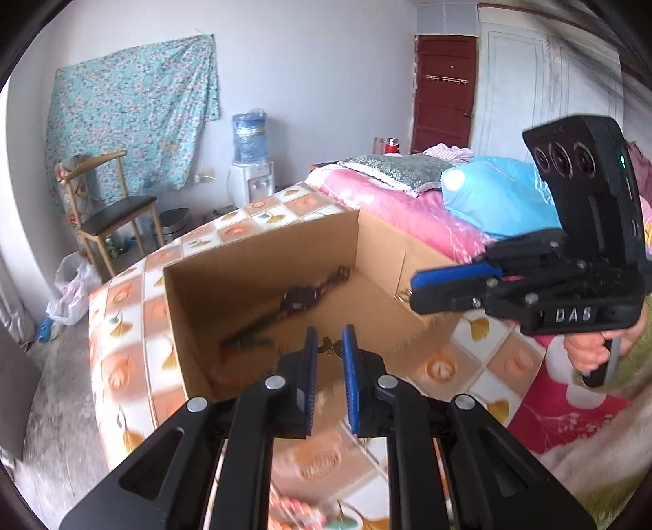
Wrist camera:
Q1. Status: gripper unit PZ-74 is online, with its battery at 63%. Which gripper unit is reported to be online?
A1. PZ-74

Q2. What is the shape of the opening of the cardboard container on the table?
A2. The opening of the cardboard container is rectangular.

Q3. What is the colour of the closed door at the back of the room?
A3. Dark reddish brown

Q4. What's the distance to the watch at [303, 297] from the camera position, in cm? A rough figure will do.
A4. 35 cm

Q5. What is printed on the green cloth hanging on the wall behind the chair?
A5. The cloth is light blue, with a floral print

Q6. Is point [455, 214] at less than 140 cm from the camera?
A6. yes

